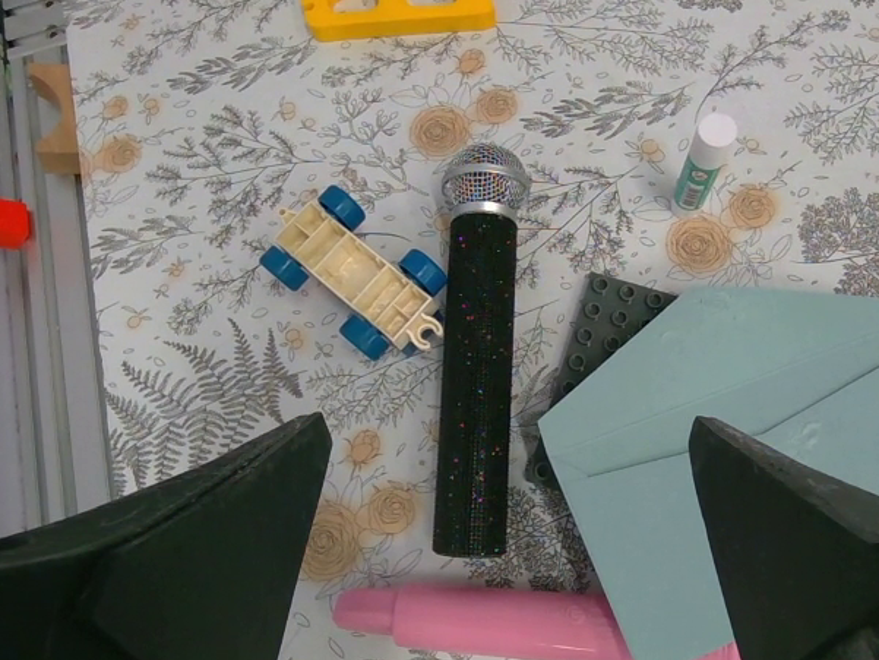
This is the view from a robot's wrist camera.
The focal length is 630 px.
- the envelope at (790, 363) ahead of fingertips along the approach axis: 134 millimeters
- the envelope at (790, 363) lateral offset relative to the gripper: Right: 154 millimeters
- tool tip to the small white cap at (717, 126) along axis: 204 millimeters
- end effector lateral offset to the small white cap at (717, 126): Right: 104 millimeters
